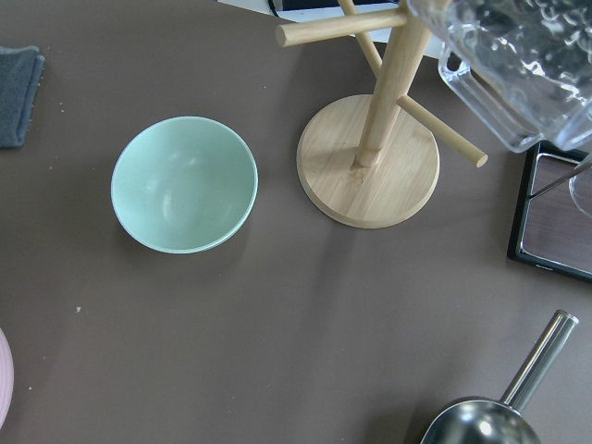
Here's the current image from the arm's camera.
Q1. Report the depth value at point (562, 118). A rough figure will do.
A1. approx. 0.17 metres

Q2. How far away does point (73, 220) sit from the point where this was shot? A rough figure will do.
A2. approx. 0.44 metres

Q3. what depth is point (437, 359) at
A rough figure will do.
A3. approx. 0.40 metres

